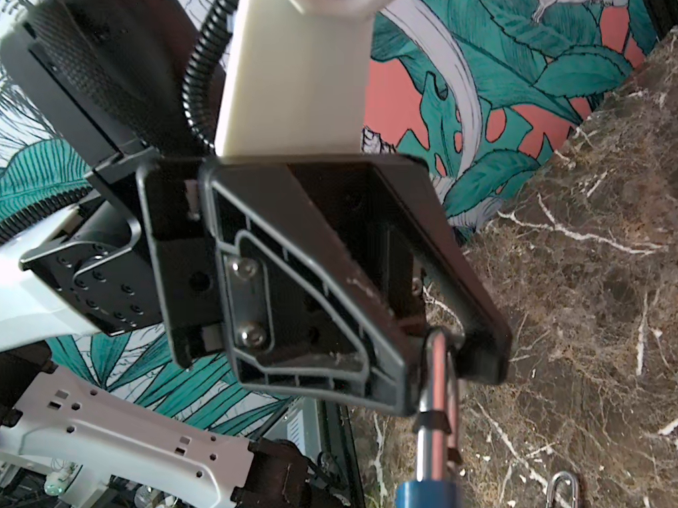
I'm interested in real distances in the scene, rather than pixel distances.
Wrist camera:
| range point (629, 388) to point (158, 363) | 68.8 centimetres |
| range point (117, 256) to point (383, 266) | 14.6 centimetres |
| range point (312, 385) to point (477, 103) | 63.9 centimetres |
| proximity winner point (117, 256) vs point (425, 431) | point (425, 431) |
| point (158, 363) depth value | 77.4 centimetres |
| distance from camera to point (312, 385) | 12.7 centimetres |
